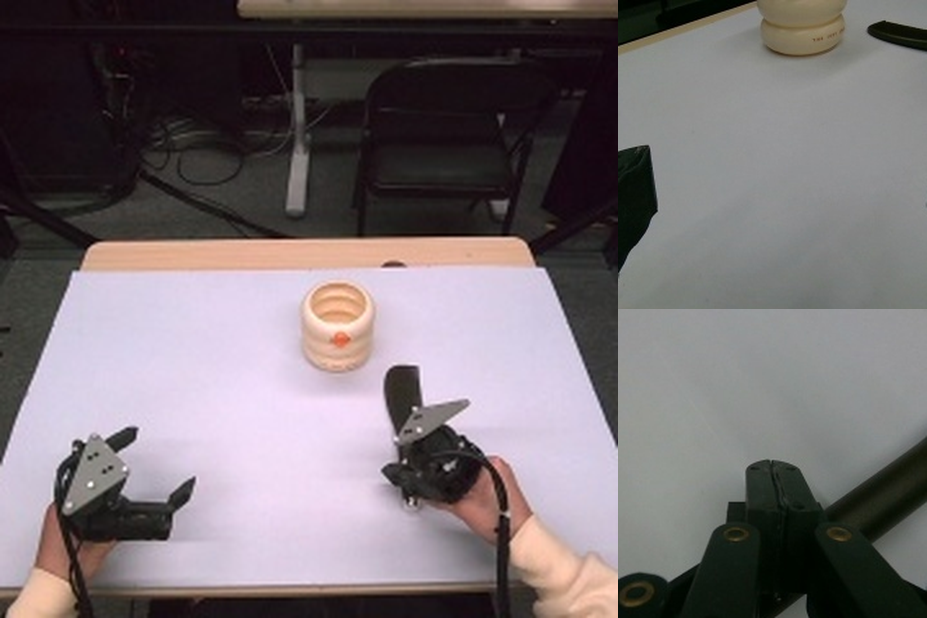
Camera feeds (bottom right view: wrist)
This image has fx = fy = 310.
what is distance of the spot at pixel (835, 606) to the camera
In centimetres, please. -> 6.1 cm
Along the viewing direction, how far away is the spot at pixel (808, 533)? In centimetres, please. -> 7.6 cm
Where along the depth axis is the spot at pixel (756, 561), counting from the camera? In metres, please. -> 0.061 m
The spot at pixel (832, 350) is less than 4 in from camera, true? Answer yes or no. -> No
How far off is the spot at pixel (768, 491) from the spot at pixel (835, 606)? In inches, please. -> 1.4 in
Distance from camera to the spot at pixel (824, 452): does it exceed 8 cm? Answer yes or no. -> Yes
